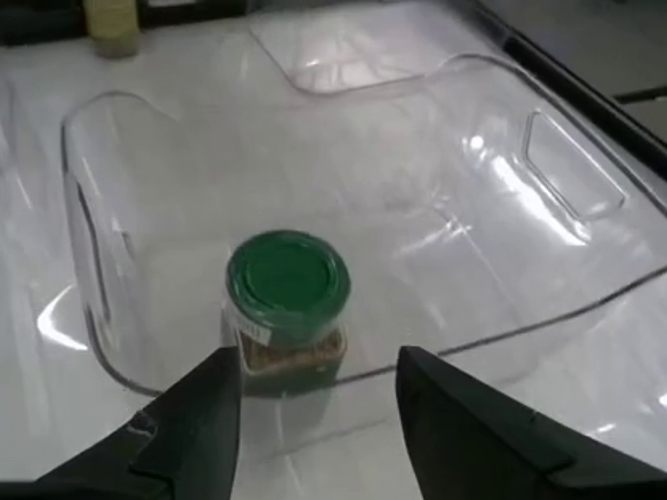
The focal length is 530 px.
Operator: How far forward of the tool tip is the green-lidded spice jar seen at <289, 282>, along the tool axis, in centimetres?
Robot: 7.7 centimetres.
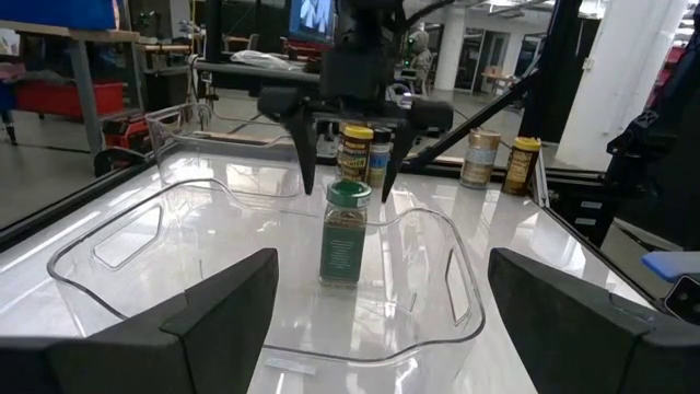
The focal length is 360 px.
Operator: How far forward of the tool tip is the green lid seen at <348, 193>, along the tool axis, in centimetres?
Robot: 23.1 centimetres.
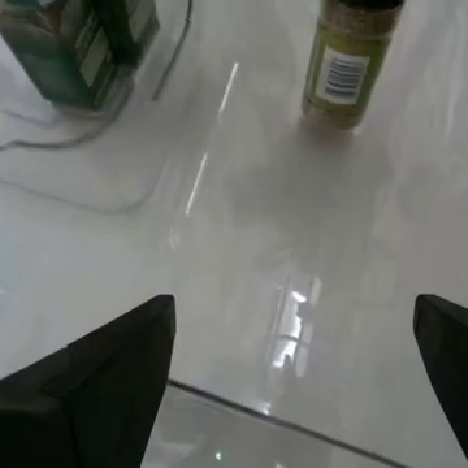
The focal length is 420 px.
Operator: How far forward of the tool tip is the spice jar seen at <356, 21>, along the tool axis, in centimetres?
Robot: 14.9 centimetres.
